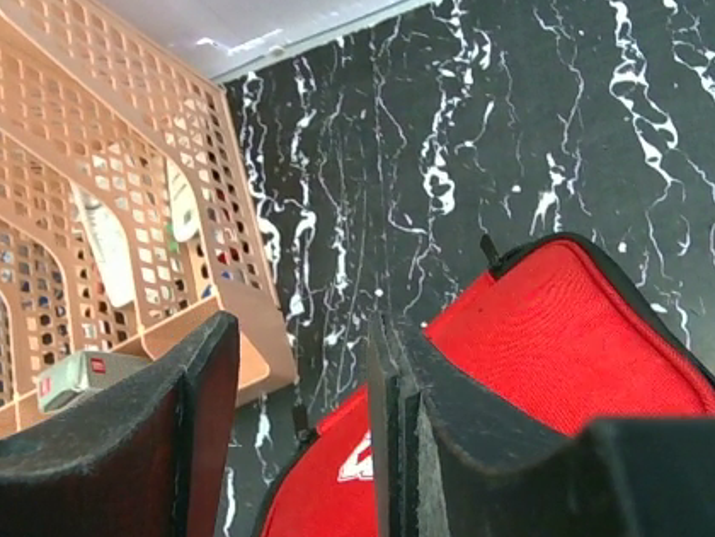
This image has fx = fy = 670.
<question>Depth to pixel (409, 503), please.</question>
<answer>0.080 metres</answer>
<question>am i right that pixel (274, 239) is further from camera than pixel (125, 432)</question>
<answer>yes</answer>
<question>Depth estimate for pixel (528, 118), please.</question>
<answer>0.523 metres</answer>
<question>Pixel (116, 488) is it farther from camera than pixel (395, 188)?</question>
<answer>no</answer>
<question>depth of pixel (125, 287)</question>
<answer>0.638 metres</answer>
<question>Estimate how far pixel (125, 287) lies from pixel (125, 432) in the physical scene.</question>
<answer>0.593 metres</answer>
